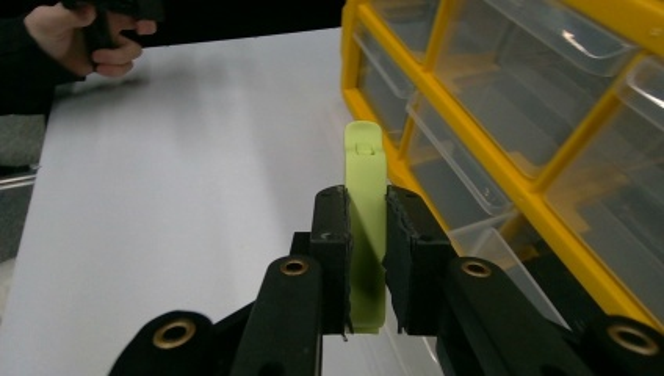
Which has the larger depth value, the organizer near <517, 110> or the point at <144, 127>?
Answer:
The point at <144, 127>.
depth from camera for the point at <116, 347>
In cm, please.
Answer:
Around 23.6 cm.
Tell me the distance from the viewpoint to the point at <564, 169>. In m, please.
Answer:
Around 0.167 m.
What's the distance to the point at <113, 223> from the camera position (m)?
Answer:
Around 0.300 m.
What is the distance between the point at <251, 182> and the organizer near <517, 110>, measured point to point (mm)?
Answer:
Around 237 mm.
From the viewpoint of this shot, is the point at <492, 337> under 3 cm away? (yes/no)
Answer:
No.
